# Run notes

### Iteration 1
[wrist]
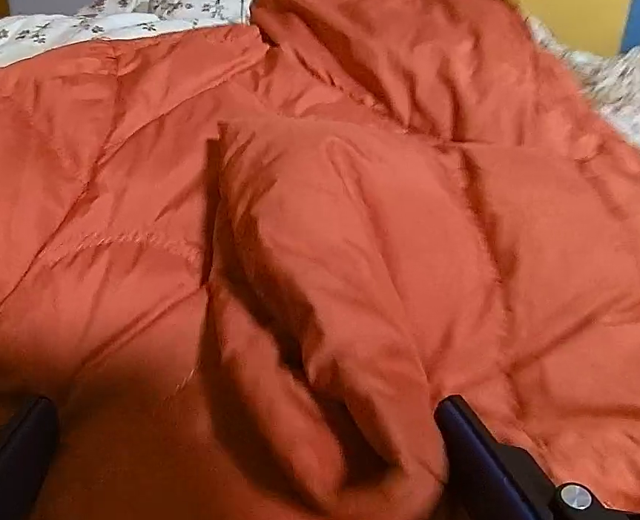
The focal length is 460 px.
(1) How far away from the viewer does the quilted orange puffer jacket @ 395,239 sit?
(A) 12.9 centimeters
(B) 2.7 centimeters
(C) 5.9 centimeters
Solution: (A)
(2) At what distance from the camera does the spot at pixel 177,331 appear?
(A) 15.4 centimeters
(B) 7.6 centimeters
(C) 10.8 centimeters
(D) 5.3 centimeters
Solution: (C)
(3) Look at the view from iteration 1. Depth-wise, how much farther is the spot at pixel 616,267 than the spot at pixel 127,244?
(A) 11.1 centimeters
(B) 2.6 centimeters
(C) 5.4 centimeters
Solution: (C)

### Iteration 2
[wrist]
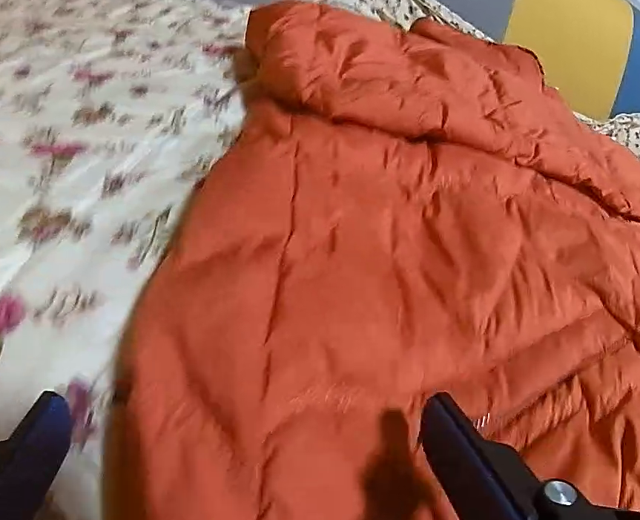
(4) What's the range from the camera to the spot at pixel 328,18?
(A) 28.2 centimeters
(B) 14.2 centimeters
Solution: (A)

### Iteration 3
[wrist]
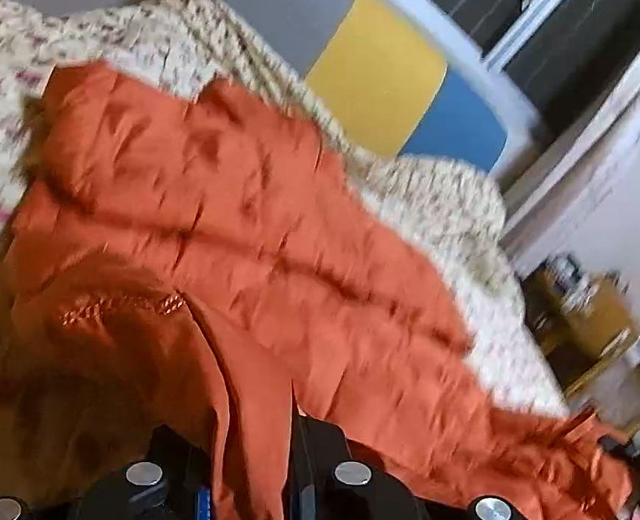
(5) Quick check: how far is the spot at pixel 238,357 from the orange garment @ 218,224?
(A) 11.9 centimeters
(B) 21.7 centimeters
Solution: (B)

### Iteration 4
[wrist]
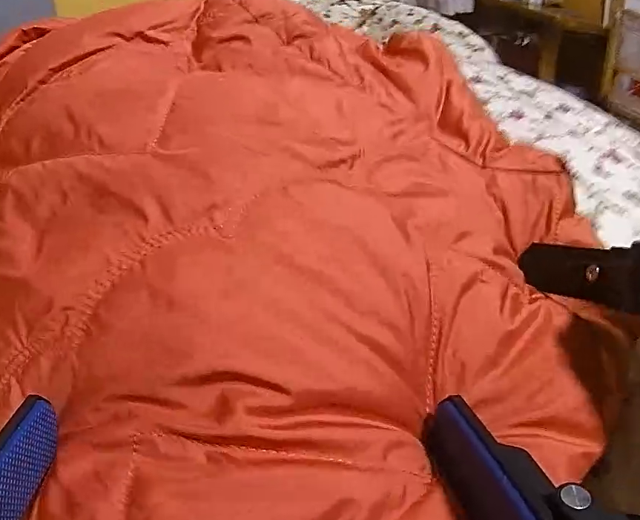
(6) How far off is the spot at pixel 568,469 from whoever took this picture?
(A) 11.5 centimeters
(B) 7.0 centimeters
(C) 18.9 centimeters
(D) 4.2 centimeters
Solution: (A)

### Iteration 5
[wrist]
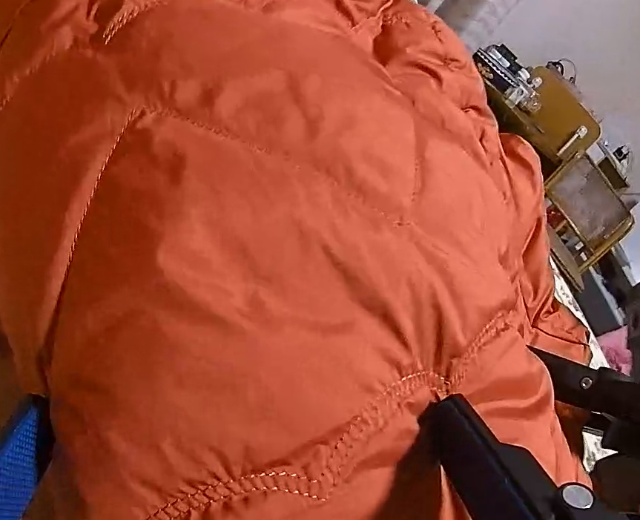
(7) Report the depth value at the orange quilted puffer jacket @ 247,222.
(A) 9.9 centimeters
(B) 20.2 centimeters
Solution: (A)
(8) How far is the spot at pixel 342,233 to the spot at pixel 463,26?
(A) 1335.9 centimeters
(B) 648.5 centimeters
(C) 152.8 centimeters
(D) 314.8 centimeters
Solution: (C)
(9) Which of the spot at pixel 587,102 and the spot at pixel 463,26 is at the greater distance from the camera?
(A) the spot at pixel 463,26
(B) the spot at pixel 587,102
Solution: (B)
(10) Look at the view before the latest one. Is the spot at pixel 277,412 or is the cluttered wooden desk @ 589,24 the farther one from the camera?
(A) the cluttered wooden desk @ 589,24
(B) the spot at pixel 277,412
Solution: (A)
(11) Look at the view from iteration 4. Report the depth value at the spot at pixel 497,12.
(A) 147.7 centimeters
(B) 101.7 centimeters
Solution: (A)
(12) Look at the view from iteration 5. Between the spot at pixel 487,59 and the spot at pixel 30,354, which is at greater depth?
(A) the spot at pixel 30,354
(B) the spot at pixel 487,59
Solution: (B)
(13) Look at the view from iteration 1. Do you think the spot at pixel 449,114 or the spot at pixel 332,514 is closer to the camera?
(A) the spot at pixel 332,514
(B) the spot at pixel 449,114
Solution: (A)
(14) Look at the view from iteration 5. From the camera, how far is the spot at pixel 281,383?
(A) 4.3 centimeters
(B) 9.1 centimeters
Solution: (B)
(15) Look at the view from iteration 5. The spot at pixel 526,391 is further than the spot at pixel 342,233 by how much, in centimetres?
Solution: 2.1 centimeters.
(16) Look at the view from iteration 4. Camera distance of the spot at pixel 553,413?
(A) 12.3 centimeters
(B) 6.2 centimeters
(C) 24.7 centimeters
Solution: (A)
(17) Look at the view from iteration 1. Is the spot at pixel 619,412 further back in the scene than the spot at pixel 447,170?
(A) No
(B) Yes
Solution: (A)
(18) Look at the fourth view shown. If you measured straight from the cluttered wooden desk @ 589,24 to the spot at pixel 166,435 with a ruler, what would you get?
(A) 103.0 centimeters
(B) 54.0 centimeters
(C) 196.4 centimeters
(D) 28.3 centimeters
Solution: (C)
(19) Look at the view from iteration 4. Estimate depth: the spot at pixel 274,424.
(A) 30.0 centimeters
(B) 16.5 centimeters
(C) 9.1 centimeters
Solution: (C)
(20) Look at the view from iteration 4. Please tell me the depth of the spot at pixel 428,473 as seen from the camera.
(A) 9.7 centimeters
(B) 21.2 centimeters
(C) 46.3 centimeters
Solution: (A)
